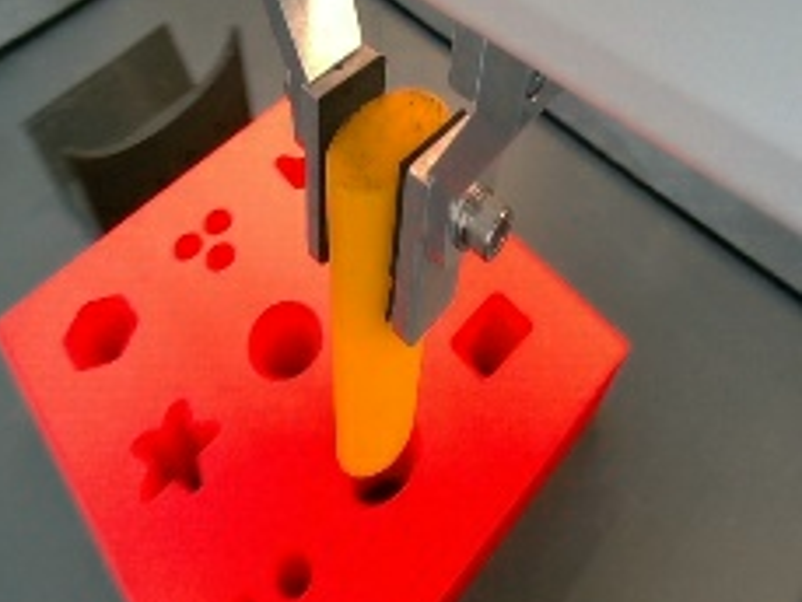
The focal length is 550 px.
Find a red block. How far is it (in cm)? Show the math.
Position in the image: (173, 372)
Opposite edges: (58, 276), (457, 589)
Apparent size = √((457 − 58)² + (589 − 276)²) = 507 px
True size ≈ 23.4 cm
Depth = focal length × true size / apparent size = 550 × 23.4 / 507 = 25.4 cm
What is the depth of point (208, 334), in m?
0.273
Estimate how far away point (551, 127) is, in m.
0.397
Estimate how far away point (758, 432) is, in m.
0.294
